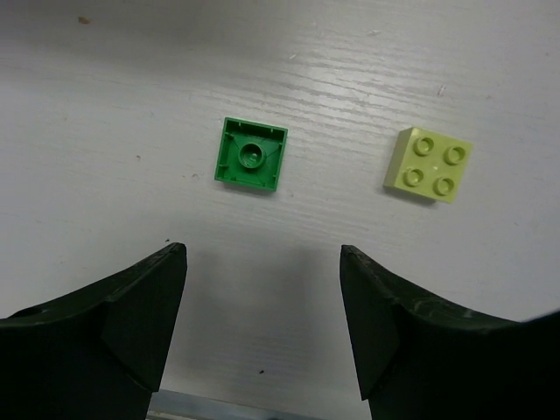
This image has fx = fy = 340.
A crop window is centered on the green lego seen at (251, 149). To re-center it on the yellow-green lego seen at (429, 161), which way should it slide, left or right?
right
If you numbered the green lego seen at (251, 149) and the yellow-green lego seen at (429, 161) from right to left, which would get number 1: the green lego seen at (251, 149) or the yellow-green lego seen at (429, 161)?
the yellow-green lego
